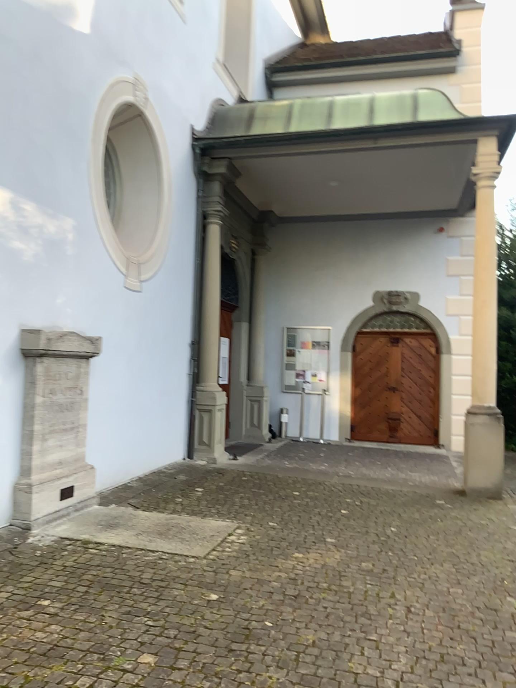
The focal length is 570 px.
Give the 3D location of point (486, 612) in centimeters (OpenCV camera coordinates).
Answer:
(134, 161, 332)

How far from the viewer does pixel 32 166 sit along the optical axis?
472cm

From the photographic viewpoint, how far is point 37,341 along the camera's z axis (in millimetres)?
4836

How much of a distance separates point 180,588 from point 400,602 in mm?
1339

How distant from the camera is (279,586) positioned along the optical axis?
3635 mm

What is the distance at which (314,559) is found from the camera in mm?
4223

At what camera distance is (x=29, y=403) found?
482cm

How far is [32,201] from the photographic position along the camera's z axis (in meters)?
4.73

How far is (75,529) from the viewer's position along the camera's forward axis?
4.57 meters

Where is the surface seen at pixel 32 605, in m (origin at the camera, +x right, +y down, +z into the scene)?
(-1.25, 1.49, 3.18)

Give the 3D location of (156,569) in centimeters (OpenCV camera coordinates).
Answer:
(-68, 157, 383)

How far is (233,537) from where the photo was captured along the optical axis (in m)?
4.63

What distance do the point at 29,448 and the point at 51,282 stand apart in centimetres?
143

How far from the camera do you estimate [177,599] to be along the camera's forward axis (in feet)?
11.0

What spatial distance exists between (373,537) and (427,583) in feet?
3.54
